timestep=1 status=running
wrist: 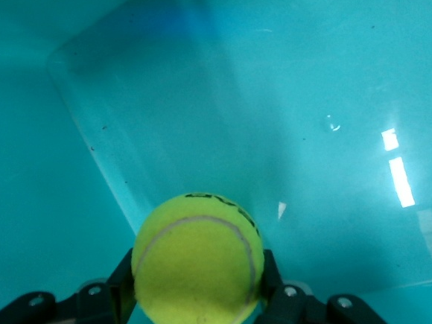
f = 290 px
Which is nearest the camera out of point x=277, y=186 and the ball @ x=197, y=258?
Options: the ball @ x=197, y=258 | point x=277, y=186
the ball @ x=197, y=258
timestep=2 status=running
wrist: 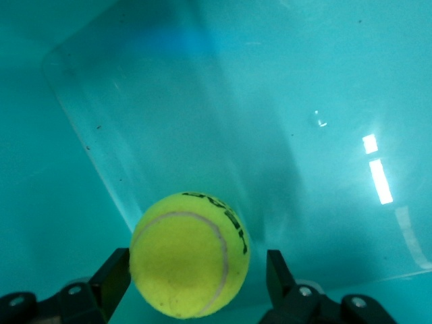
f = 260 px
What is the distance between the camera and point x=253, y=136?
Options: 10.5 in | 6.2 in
6.2 in
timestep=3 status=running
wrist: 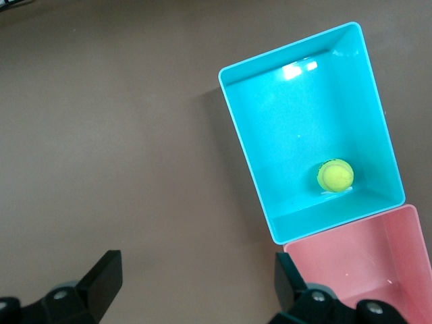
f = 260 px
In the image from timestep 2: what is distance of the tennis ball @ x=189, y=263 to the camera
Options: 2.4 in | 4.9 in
4.9 in
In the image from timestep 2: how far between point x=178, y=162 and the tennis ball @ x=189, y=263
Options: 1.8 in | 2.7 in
2.7 in
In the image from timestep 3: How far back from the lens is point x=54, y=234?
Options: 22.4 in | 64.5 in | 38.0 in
22.4 in
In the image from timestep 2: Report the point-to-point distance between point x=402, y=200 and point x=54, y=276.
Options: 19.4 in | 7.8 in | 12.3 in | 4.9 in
7.8 in
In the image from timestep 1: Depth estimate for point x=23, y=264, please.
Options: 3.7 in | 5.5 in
5.5 in
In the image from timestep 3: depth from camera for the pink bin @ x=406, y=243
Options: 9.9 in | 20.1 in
20.1 in
